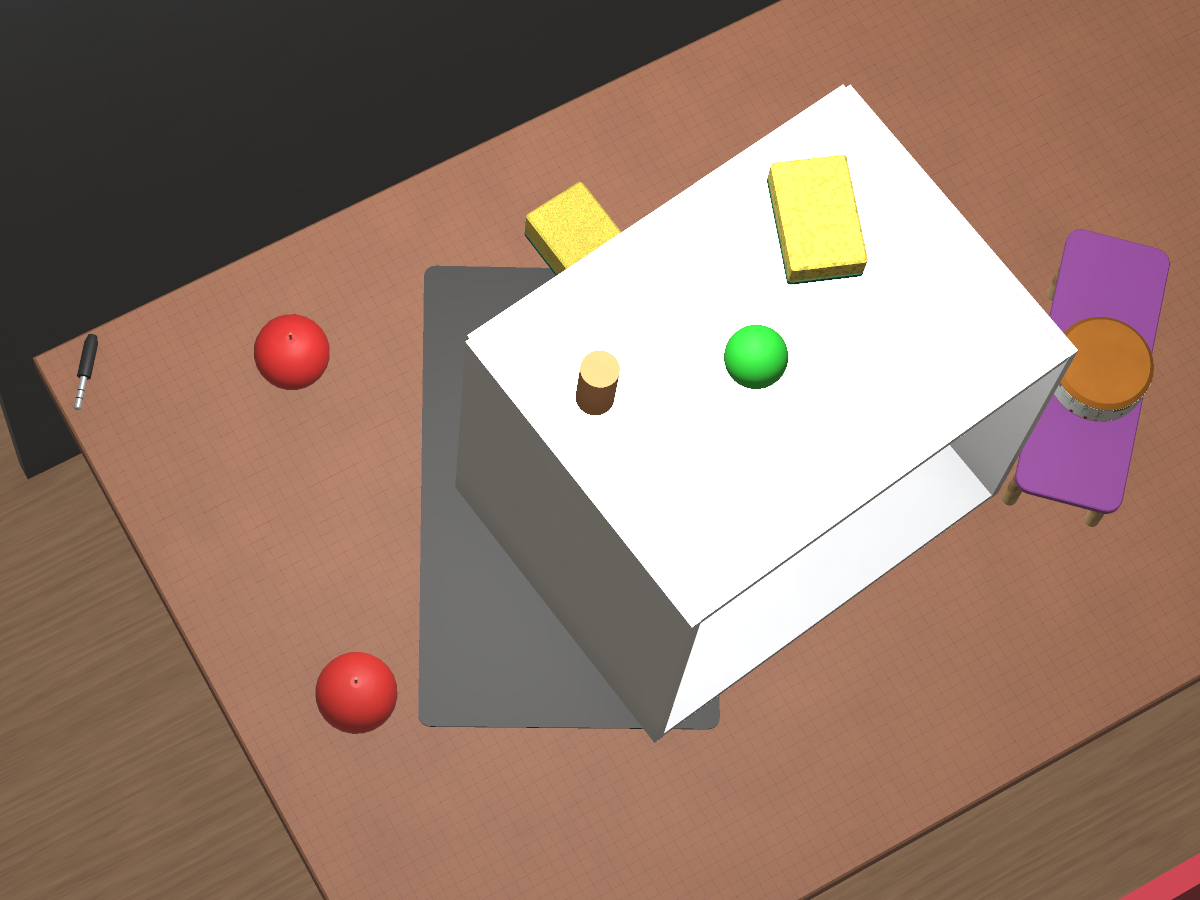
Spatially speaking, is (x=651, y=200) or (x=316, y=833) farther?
(x=651, y=200)

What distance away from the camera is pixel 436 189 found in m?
2.68

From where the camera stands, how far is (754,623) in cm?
254.3

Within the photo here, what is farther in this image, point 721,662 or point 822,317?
point 721,662

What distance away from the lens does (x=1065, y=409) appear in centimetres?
254.8

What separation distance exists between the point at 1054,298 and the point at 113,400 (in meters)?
0.81

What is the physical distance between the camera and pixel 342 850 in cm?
246.1

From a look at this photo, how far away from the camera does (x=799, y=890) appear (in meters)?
2.48

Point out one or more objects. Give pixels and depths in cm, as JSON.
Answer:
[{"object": "plug", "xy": [85, 367], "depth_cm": 258.3}, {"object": "cylinder", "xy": [597, 382], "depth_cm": 221.1}]

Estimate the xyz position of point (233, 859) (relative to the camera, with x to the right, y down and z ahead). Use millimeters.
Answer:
(-380, 425, 3115)

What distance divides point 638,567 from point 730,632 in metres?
0.32

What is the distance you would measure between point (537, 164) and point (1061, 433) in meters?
0.53

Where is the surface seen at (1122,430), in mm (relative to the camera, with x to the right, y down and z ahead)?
(442, -17, 2545)

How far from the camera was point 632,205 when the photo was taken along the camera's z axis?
2.69 m

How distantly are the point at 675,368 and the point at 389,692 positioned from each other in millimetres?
390

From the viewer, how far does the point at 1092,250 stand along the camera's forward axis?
2603 millimetres

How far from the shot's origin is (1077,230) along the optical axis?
2609 millimetres

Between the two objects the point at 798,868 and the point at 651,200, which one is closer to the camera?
the point at 798,868
